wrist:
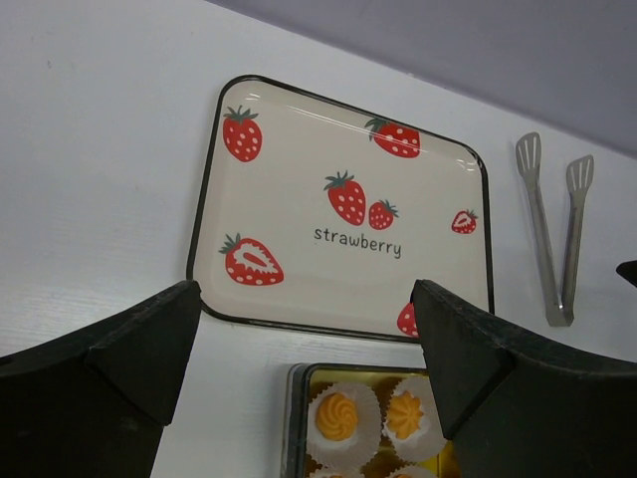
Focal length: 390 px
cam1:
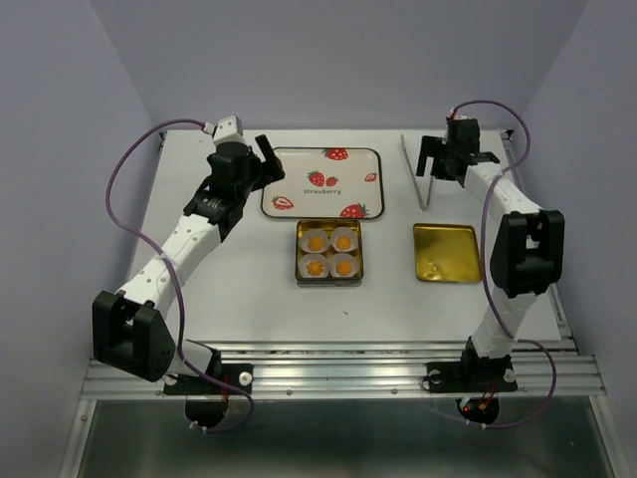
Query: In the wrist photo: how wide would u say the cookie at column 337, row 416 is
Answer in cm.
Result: about 4.1 centimetres
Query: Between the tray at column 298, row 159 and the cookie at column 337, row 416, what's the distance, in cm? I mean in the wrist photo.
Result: about 26.6 centimetres
